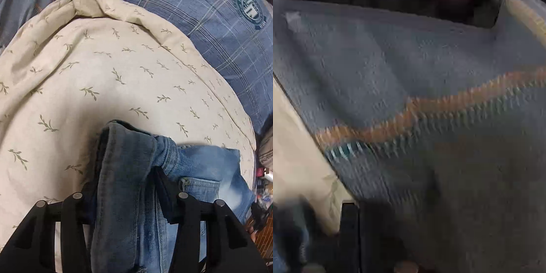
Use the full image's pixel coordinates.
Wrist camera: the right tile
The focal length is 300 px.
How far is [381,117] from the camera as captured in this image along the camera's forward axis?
5.68 inches

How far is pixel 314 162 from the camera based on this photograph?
5.06 inches

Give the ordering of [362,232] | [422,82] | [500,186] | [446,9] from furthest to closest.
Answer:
[446,9] → [422,82] → [500,186] → [362,232]

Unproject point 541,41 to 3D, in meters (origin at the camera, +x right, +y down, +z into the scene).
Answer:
(0.086, -0.058, 0.174)

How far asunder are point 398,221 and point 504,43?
0.405 feet

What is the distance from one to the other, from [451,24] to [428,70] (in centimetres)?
4.4

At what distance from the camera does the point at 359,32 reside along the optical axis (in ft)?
0.599

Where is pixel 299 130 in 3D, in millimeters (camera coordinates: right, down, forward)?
(-52, -3, 139)

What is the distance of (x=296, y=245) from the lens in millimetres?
103

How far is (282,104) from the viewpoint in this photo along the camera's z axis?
0.486ft

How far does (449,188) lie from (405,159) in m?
0.023

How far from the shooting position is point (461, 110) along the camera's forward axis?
0.147m

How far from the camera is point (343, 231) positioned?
9.8 centimetres

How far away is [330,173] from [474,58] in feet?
0.332

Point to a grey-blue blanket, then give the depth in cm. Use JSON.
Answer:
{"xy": [496, 141], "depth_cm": 13.9}

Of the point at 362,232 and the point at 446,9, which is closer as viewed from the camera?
the point at 362,232

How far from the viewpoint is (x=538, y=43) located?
17.3 centimetres

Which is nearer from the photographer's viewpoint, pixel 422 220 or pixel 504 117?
pixel 422 220
